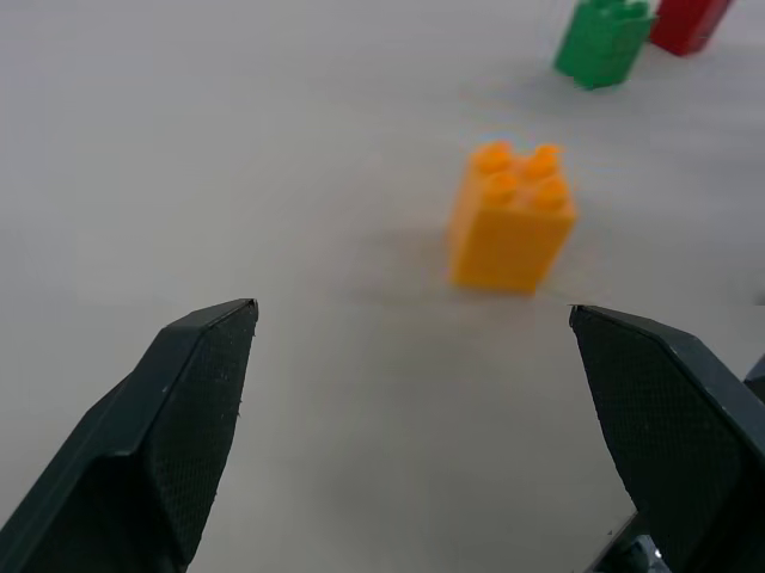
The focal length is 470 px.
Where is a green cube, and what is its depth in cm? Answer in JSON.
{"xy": [610, 30], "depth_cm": 25.2}
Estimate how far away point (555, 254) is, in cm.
15.4
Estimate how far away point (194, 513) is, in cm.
6.7
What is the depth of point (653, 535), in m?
0.070
